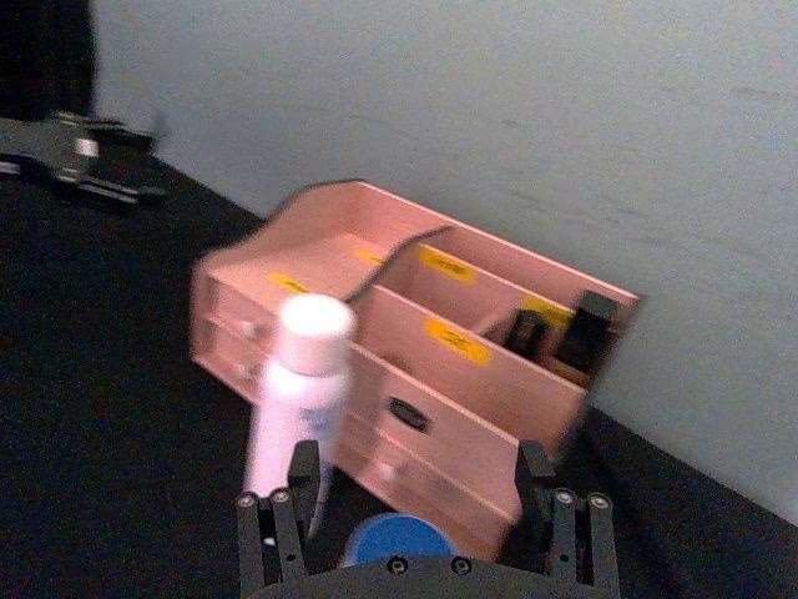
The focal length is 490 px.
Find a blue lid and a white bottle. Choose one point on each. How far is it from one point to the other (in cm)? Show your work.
Blue lid: at (387, 535), depth ≈ 23.6 cm
White bottle: at (306, 374), depth ≈ 22.6 cm
Offset across the image ≈ 8.8 cm
Depth offset = 23.6 − 22.6 = 1.0 cm
Straight-line distance = √(offset across the image² + depth offset²) = √(8.8² + 1.0²) = 8.9 cm
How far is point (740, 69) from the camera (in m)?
0.349
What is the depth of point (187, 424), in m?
0.340
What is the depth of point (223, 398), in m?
0.371
